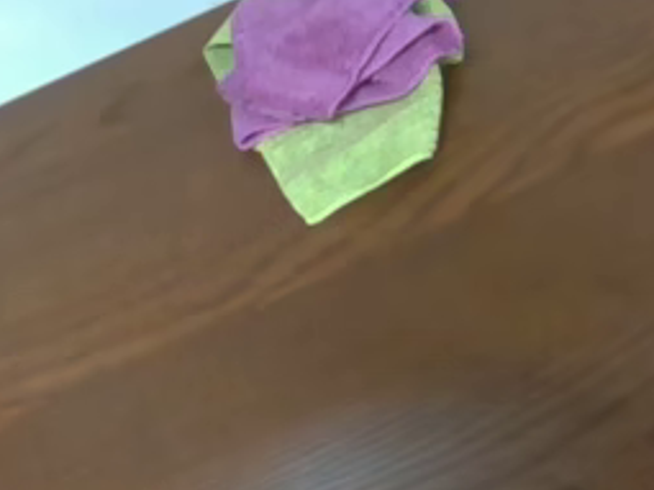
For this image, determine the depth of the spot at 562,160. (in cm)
52.9 cm
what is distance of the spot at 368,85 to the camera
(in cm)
56.8 cm
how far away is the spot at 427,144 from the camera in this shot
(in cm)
54.3 cm
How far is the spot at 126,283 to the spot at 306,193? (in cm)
13.4 cm
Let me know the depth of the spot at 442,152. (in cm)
56.0 cm
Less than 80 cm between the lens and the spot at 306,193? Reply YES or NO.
YES
